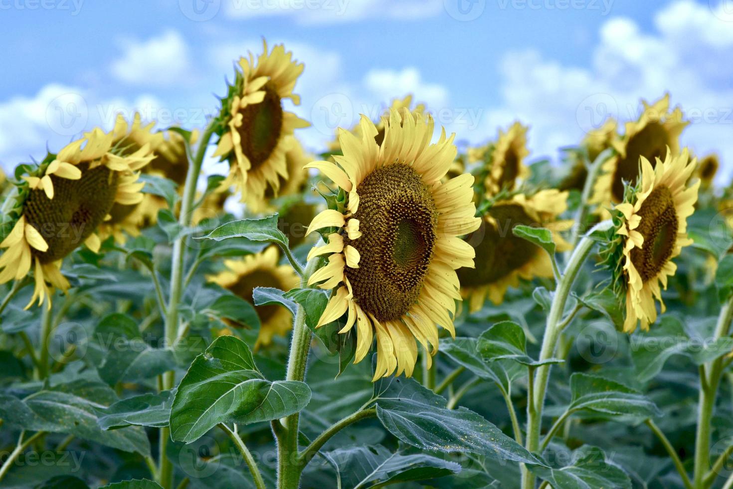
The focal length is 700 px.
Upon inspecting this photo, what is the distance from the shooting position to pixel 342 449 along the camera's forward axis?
6.27 feet

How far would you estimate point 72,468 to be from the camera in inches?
105

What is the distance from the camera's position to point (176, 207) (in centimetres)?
384

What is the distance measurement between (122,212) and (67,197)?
0.65 meters

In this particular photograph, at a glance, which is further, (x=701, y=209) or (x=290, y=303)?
(x=701, y=209)

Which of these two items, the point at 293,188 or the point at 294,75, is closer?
the point at 294,75

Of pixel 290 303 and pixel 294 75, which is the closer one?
pixel 290 303

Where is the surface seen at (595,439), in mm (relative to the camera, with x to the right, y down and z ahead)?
(1025, 871, 3119)

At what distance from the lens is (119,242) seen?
287 centimetres

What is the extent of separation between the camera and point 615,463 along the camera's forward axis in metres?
2.36

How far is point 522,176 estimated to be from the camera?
3809mm

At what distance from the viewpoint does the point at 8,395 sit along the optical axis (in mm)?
2098

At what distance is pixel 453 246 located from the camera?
1.73 metres

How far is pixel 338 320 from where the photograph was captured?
149cm

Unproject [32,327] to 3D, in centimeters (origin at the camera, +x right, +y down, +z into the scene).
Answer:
(-168, 41, 350)

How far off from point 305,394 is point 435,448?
0.28 m

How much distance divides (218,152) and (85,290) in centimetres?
107

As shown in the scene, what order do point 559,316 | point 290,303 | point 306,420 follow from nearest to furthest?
point 290,303
point 559,316
point 306,420

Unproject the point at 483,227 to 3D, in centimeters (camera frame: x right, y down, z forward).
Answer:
(50, -7, 297)

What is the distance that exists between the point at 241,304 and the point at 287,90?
3.01ft

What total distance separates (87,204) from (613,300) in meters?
1.68

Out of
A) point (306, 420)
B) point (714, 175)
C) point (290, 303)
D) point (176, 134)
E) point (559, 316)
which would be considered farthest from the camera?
point (714, 175)

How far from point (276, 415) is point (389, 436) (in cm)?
169
